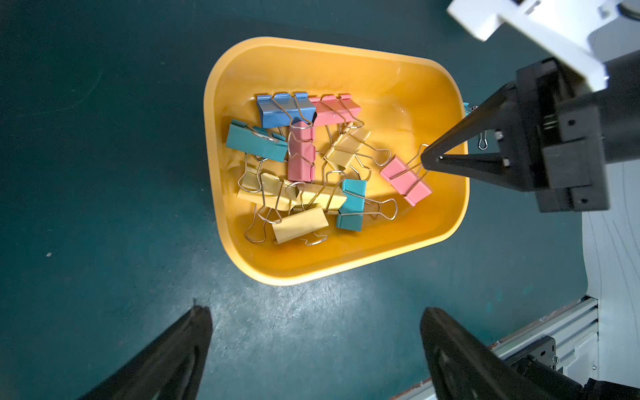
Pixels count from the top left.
Relative to the jaws, the side-to-side position of the yellow clip @ column 307, row 221 is 8 millimeters to the left.
Relative to the jaws, the side-to-side position of the yellow tray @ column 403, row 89 is 94 millimeters to the right.
The forward distance from the fingertips along the approach axis to the yellow tray is 203 millimeters.
Only counting the approach direction, the yellow clip @ column 307, row 221 is forward of the fingertip plane by 108 millimeters.
